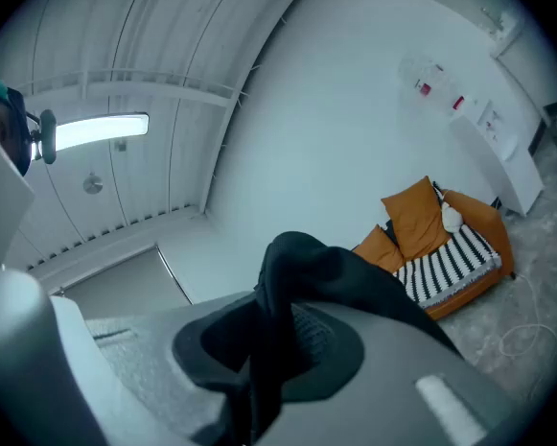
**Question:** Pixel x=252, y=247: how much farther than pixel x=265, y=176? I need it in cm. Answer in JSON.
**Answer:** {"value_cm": 53}

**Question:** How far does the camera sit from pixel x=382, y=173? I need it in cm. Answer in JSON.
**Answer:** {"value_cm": 100}

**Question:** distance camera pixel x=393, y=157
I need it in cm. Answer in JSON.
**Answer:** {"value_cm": 91}

